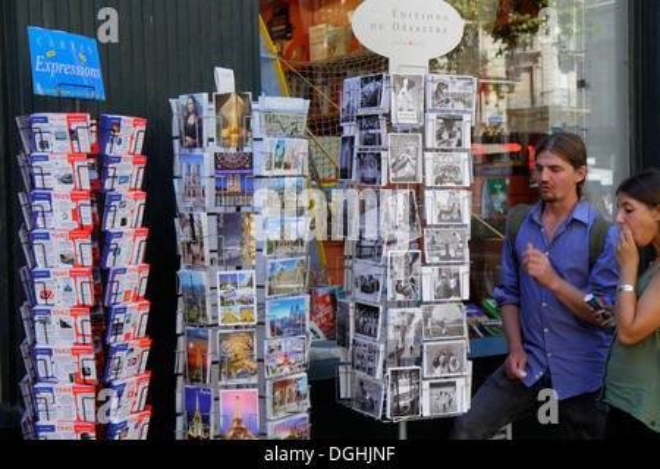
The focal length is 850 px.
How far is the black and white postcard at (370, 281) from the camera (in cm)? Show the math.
Endpoints: (369, 261), (369, 302)
Physical size ≈ 20.7 cm
Size in pixels = 302 - 261 = 41 px
Distance from the camera = focal length · physical size / size in pixels = 850 · 20.7 / 41 = 429.1 cm
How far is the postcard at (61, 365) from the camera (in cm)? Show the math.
Endpoints: (34, 365), (96, 365)
Physical size ≈ 28.3 cm
Size in pixels = 96 - 34 = 62 px
Distance from the camera = focal length · physical size / size in pixels = 850 · 28.3 / 62 = 388.0 cm
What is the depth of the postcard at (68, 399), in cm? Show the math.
Endpoints: (34, 401), (95, 402)
Physical size ≈ 28.2 cm
Size in pixels = √((95 - 34)² + (402 - 401)²) = 61 px
Distance from the camera = focal length · physical size / size in pixels = 850 · 28.2 / 61 = 393.0 cm
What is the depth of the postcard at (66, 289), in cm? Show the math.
Endpoints: (33, 288), (94, 288)
Physical size ≈ 27.8 cm
Size in pixels = 94 - 33 = 61 px
Distance from the camera = focal length · physical size / size in pixels = 850 · 27.8 / 61 = 387.4 cm
